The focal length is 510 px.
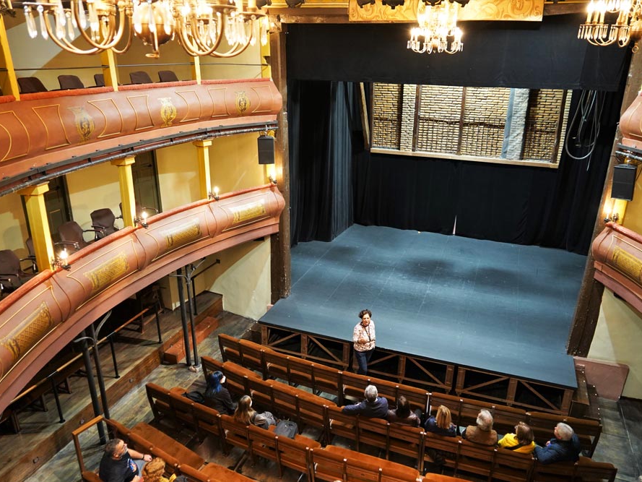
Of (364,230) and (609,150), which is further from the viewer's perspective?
(364,230)

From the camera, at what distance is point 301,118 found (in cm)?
1200

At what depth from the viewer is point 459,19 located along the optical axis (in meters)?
7.85

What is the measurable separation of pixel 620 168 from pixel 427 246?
19.6ft

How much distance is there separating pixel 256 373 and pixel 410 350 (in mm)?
2723

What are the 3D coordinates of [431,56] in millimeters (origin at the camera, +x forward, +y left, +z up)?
(8583, -1857, 3093)

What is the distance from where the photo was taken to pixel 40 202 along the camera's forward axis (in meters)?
6.04

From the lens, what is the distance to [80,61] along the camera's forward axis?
8734 millimetres

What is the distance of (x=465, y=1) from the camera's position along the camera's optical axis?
6326 mm

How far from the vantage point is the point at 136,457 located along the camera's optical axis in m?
6.01

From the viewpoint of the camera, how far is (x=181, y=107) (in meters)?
7.82

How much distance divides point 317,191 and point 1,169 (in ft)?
26.3

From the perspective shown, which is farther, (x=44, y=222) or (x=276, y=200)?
(x=276, y=200)

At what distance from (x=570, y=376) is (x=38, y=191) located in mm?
7852

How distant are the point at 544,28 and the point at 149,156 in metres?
7.32

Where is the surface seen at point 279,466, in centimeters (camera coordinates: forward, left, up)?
(646, 52, -284)

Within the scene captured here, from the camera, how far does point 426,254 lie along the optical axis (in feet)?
40.5

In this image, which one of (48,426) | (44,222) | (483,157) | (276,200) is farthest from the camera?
(483,157)

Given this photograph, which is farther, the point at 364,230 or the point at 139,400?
the point at 364,230

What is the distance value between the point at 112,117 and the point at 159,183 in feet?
11.9

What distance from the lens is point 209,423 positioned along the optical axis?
687 centimetres

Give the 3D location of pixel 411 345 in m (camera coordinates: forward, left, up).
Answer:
(8.63, -1.52, -1.77)

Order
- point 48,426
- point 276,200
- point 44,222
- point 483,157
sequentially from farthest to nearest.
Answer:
point 483,157
point 276,200
point 48,426
point 44,222
